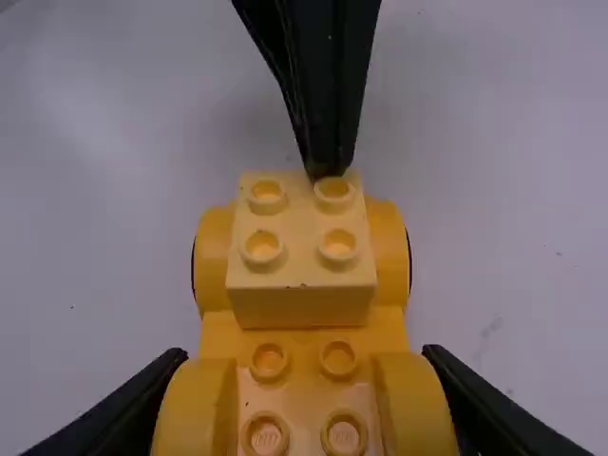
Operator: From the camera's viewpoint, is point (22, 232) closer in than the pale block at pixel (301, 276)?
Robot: No
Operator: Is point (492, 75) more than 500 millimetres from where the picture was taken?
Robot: No
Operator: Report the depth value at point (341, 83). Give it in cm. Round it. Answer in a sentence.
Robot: In this image, the depth of point (341, 83) is roughly 8 centimetres.
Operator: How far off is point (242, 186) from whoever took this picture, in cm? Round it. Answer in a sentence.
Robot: In camera coordinates, point (242, 186) has a depth of 10 centimetres.
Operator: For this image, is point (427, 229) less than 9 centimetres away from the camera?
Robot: No
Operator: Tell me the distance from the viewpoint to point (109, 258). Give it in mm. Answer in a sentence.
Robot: From the lens, point (109, 258) is about 134 millimetres away.
